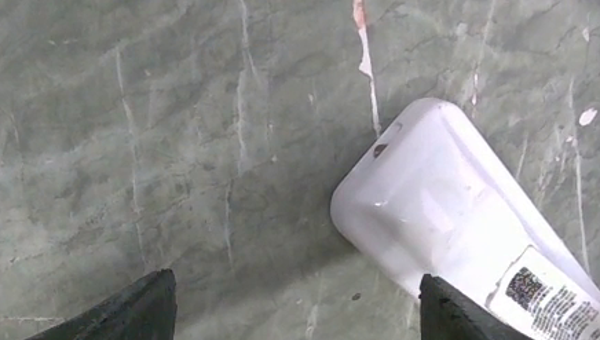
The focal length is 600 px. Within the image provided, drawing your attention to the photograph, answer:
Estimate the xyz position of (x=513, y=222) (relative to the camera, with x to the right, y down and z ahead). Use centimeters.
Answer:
(6.5, 1.6, 17.7)

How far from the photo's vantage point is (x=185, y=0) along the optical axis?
149mm

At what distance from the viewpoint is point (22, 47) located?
0.137 meters

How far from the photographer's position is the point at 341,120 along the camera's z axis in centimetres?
17.2

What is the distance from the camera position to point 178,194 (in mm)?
158

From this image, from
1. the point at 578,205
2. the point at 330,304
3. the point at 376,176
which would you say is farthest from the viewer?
the point at 578,205

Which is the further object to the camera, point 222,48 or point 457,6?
point 457,6

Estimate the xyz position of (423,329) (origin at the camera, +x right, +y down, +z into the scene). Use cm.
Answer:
(3.0, 3.8, 14.0)

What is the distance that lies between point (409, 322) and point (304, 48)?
3.87 inches

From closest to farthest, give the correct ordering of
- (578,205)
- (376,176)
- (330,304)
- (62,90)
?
1. (62,90)
2. (376,176)
3. (330,304)
4. (578,205)

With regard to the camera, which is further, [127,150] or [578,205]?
[578,205]

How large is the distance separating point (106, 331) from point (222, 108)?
0.072 m

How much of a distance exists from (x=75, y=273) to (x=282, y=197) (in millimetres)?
59

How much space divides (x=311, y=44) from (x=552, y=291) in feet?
0.355

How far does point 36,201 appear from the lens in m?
0.145

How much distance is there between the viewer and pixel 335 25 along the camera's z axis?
165 millimetres

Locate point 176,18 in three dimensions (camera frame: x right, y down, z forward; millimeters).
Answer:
(-30, -37, 149)

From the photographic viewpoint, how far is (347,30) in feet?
0.547

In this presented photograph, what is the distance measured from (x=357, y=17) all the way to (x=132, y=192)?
0.077m

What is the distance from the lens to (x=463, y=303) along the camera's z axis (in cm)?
11.6

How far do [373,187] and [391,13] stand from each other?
5.0 cm

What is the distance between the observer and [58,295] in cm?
15.2

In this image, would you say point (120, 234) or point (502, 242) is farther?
point (502, 242)
